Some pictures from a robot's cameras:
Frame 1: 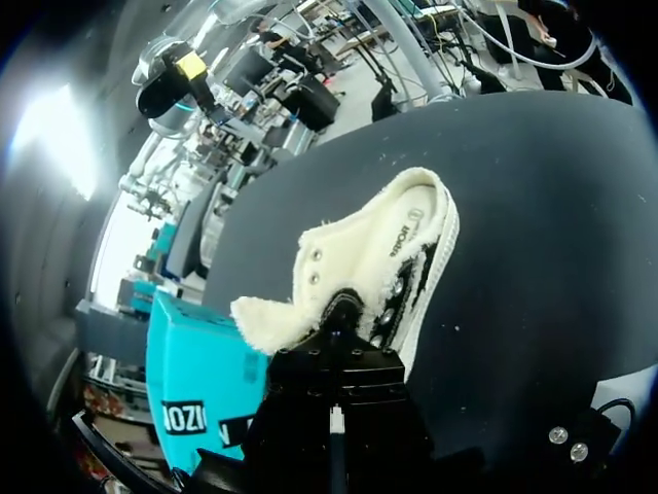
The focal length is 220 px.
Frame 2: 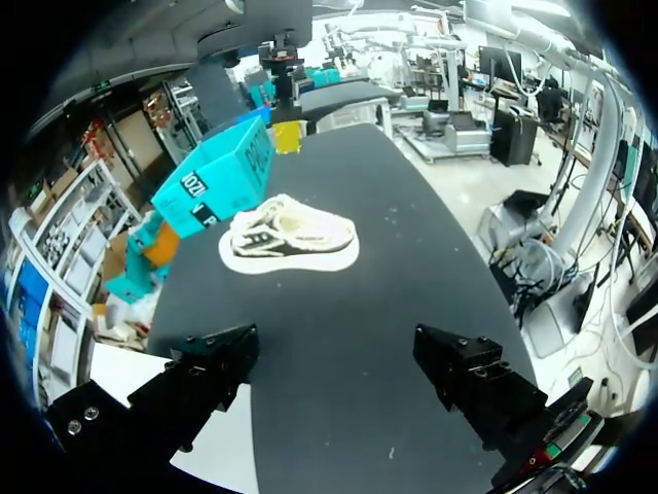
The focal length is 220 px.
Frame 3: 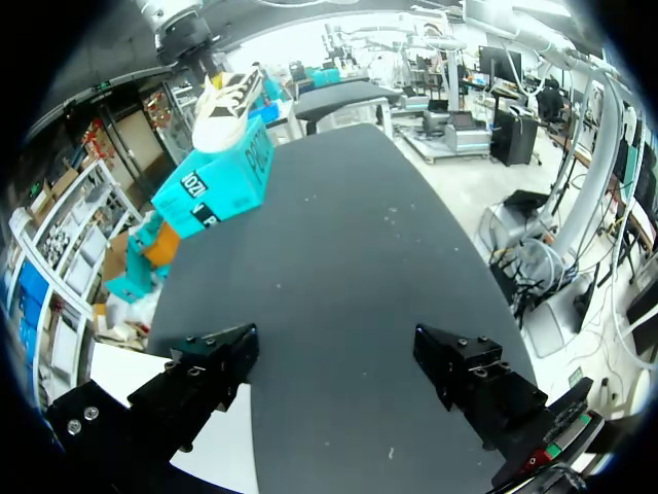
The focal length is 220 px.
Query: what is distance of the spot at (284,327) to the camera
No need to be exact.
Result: 30 cm
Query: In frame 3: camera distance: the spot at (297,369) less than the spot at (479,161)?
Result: yes
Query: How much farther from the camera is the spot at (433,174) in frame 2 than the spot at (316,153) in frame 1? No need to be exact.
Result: 122 cm
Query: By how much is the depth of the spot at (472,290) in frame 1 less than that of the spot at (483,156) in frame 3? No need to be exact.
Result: 151 cm
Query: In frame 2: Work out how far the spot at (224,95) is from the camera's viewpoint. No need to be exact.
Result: 127 cm
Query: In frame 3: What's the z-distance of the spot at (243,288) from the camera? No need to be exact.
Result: 36 cm
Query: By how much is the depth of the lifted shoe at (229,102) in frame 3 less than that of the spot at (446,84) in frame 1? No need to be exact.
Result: 53 cm
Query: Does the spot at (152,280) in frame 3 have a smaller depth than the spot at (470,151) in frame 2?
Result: yes
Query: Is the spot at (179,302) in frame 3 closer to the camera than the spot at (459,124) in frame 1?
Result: no
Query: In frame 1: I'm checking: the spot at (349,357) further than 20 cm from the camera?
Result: no
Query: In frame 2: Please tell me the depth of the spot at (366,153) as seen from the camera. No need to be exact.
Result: 56 cm
